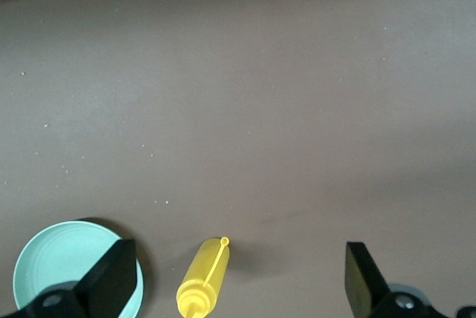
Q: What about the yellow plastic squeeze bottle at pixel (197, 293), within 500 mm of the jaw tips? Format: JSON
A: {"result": true}
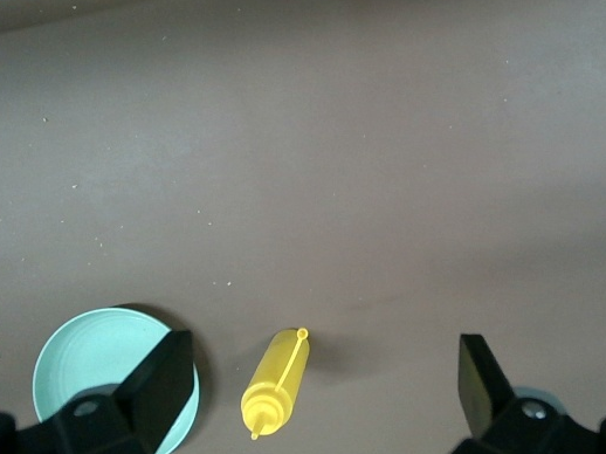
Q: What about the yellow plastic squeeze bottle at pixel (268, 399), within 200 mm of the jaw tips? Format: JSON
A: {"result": false}
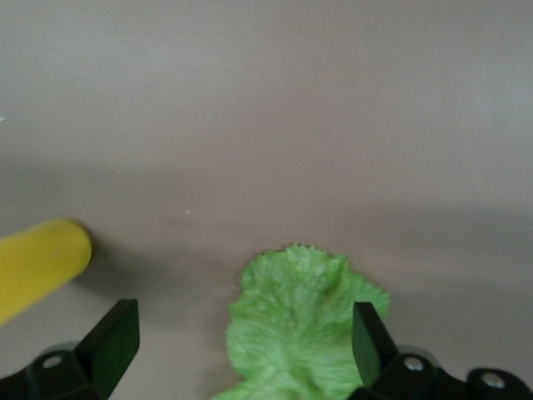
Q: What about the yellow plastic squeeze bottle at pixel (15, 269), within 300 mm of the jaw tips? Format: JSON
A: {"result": true}
